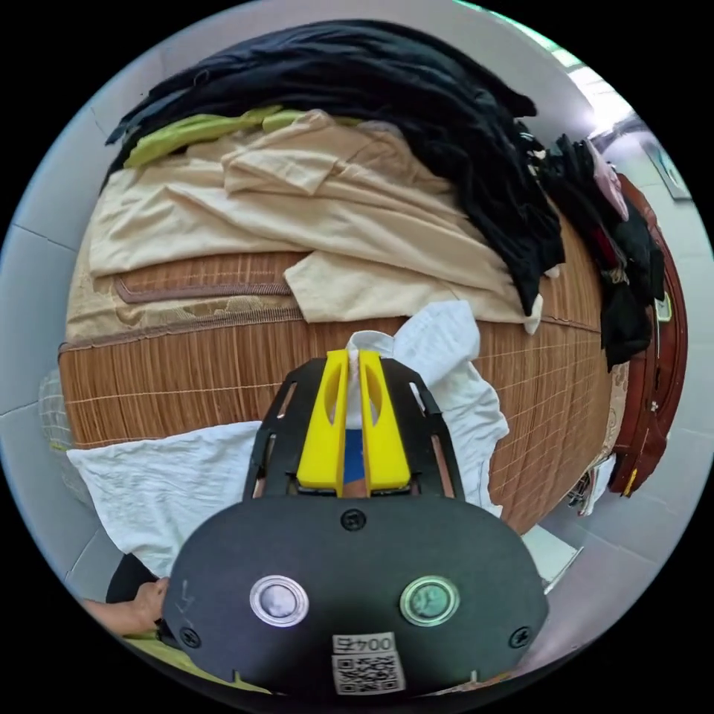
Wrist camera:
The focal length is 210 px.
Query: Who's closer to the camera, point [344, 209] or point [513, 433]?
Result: Point [344, 209]
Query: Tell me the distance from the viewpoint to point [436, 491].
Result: Approximately 0.06 metres
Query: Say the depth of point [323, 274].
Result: Approximately 0.25 metres
